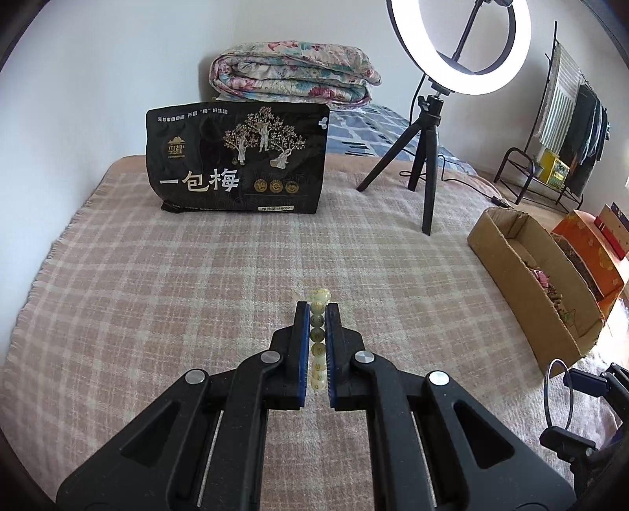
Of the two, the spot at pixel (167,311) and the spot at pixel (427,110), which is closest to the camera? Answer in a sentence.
Between the spot at pixel (167,311) and the spot at pixel (427,110), the one more in the foreground is the spot at pixel (167,311).
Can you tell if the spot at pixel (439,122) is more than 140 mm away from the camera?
Yes
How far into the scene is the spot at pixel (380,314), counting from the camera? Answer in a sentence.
Along the camera's viewing axis, the spot at pixel (380,314) is 225 mm out.
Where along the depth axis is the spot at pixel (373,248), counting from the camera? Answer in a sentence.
In camera coordinates, the spot at pixel (373,248) has a depth of 294 mm.
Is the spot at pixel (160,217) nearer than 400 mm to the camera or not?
Yes
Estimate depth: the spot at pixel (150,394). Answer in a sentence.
The range from the camera to the spot at pixel (150,394) is 134 mm.
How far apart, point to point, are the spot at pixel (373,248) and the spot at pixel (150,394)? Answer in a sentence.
The segment joining the spot at pixel (373,248) and the spot at pixel (150,394) has a length of 284 mm.
